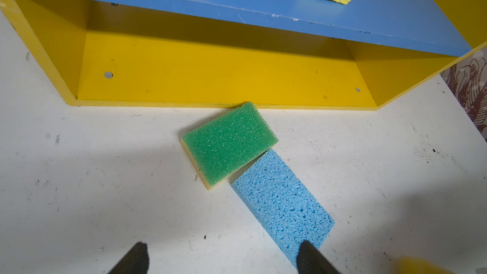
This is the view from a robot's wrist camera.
<question>How much jaw opening does the green sponge @ (235,138) require?
A) 4 centimetres B) 11 centimetres C) 7 centimetres D) 2 centimetres</question>
<answer>C</answer>
<question>Estimate the distance from the camera to the blue sponge @ (294,218).
A) 50 centimetres B) 24 centimetres</question>
<answer>B</answer>
<question>The green sponge @ (235,138) is how far from the camera?
A) 53 centimetres B) 26 centimetres</question>
<answer>B</answer>
